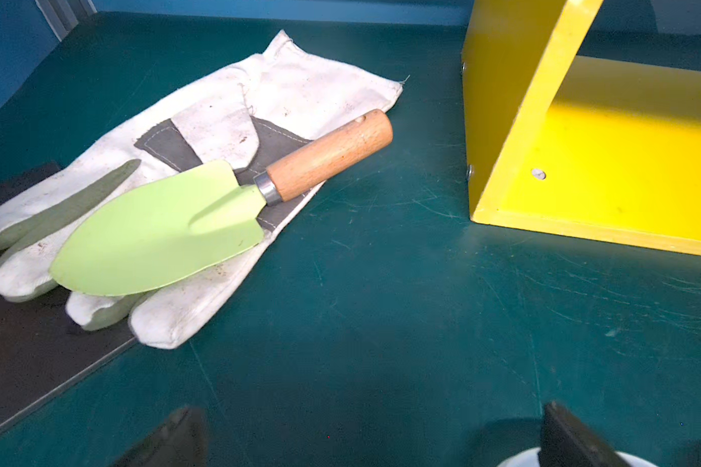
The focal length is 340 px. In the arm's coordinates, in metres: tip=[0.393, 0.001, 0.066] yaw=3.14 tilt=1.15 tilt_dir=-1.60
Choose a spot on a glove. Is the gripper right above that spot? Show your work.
Glove: pixel (302, 93)
Spot straight below the gripper: (364, 446)
Gap right in the picture ≈ -0.052 m
Gap up in the picture ≈ 0.224 m
Picture right, in the arm's axes = (cos(yaw), sin(yaw)) = (cos(3.14), sin(3.14)) = (-1.000, 0.002)
Picture up, in the arm's axes = (-sin(yaw), cos(yaw)) = (-0.002, -1.000)
Move = gap right × picture right + gap up × picture up = -0.052 × (-1.000, 0.002) + 0.224 × (-0.002, -1.000) = (0.052, -0.224) m
Target = tip + move = (0.393, 0.001) + (0.052, -0.224) = (0.445, -0.223) m
Length of the move = √(0.052² + (-0.224)²) = 0.230 m
Lined up (within 0.02 m)? 0.230 ≥ 0.02, so no
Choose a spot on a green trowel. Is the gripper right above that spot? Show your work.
Green trowel: pixel (181, 224)
Spot straight below the gripper: (364, 446)
Gap right in the picture ≈ -0.101 m
Gap up in the picture ≈ 0.094 m
Picture right, in the arm's axes = (cos(yaw), sin(yaw)) = (cos(3.14), sin(3.14)) = (-1.000, 0.002)
Picture up, in the arm's axes = (-sin(yaw), cos(yaw)) = (-0.002, -1.000)
Move = gap right × picture right + gap up × picture up = -0.101 × (-1.000, 0.002) + 0.094 × (-0.002, -1.000) = (0.101, -0.094) m
Target = tip + move = (0.393, 0.001) + (0.101, -0.094) = (0.494, -0.093) m
Length of the move = √(0.101² + (-0.094)²) = 0.138 m
Lined up (within 0.02 m)? 0.138 ≥ 0.02, so no
